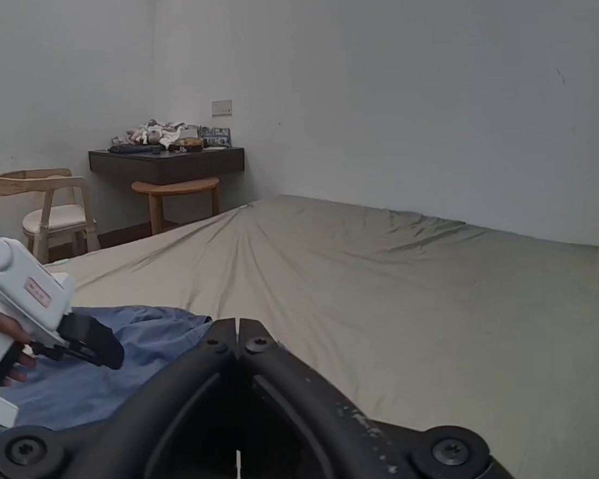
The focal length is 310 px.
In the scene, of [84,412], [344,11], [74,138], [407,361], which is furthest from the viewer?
[74,138]

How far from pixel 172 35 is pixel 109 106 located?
706mm

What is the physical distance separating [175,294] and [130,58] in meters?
2.042

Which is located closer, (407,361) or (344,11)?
(407,361)

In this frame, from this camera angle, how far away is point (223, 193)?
192.0 centimetres

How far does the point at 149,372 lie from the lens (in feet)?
1.437

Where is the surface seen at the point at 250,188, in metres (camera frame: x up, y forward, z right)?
(0.300, 1.795, -0.291)

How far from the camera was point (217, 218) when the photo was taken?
124.1 centimetres

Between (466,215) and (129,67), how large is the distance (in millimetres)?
2343

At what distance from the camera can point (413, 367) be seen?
1.644 feet

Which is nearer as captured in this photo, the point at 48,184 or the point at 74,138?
the point at 48,184

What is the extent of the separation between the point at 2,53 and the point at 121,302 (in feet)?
6.088

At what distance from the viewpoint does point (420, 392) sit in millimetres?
445

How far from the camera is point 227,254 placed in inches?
35.86

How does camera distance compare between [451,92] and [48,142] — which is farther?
[48,142]

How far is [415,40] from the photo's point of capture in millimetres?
1078

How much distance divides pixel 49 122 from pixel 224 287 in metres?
1.756

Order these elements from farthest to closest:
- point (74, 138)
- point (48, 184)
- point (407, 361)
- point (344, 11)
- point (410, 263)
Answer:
point (74, 138) → point (344, 11) → point (48, 184) → point (410, 263) → point (407, 361)

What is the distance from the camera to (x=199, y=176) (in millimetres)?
1492

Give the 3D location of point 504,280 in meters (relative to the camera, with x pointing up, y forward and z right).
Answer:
(-0.137, 0.767, 0.586)

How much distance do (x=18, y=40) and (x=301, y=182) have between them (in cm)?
199.6

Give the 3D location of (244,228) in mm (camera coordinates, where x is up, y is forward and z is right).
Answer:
(38, 1135, -205)

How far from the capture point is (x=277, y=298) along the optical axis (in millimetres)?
702
